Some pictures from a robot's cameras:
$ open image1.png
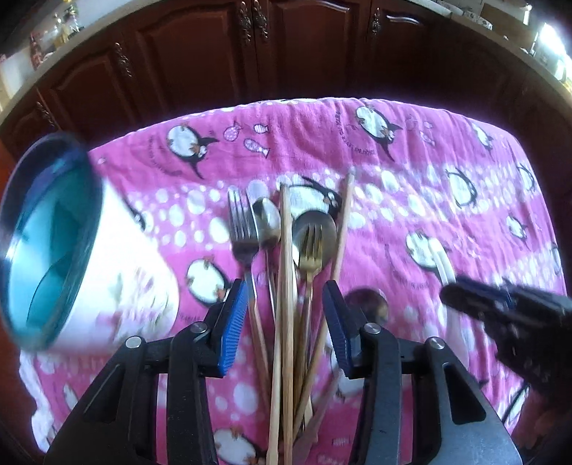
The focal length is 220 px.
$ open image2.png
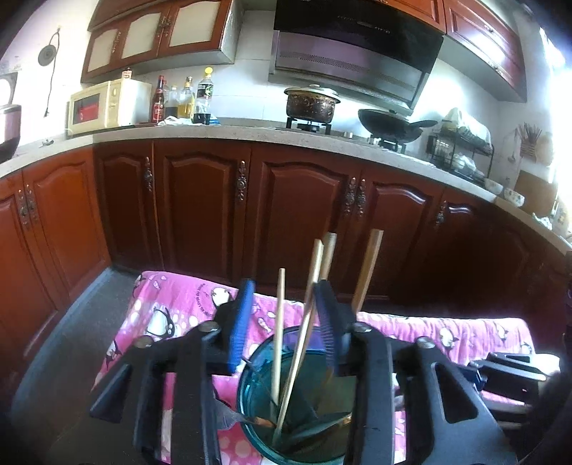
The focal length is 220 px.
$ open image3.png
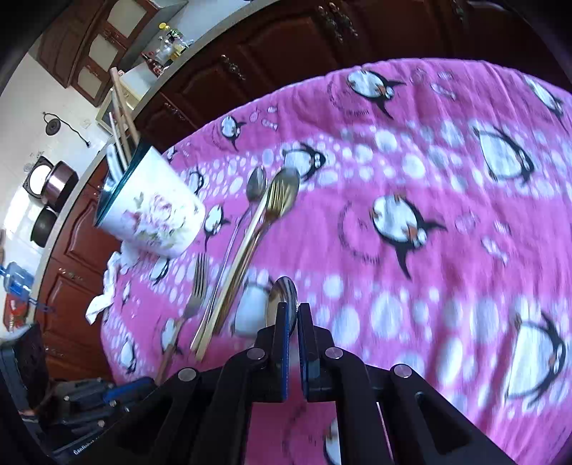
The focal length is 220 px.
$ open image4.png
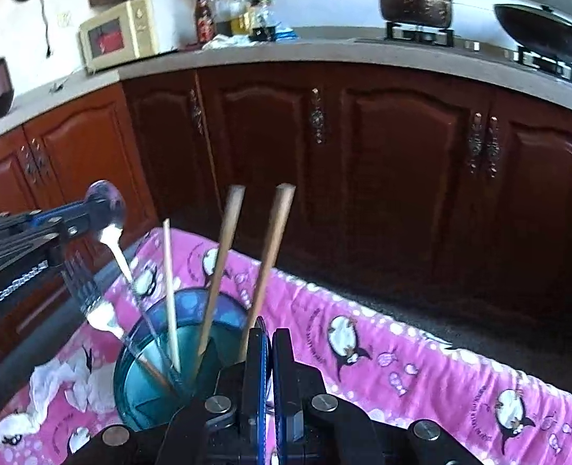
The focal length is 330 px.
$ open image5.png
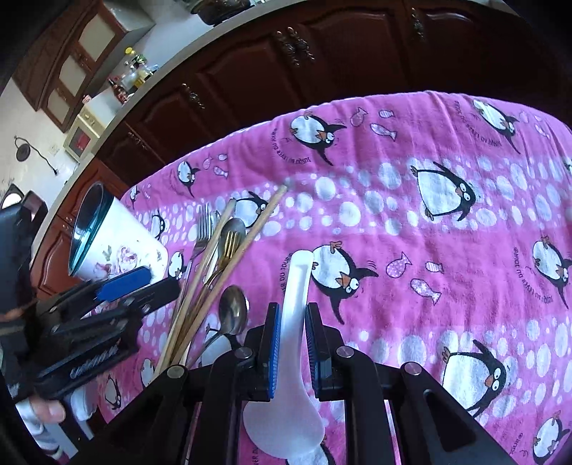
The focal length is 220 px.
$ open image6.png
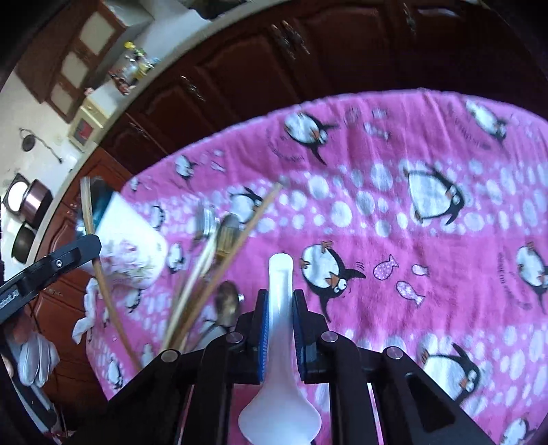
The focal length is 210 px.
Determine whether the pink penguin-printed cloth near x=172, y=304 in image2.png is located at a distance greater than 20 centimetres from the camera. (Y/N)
Y
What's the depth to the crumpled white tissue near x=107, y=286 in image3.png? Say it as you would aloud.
thirty centimetres
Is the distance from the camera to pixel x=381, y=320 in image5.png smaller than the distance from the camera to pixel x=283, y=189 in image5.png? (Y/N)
Y
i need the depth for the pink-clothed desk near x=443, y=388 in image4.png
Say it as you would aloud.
twenty-five centimetres
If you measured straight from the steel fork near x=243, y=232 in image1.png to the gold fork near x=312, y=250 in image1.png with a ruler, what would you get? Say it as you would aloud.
six centimetres
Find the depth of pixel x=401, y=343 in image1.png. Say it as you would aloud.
seven centimetres
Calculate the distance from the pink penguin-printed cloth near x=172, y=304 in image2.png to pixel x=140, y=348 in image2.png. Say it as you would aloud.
twenty-five centimetres
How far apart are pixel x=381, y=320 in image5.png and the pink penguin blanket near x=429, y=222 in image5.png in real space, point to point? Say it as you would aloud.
eight centimetres
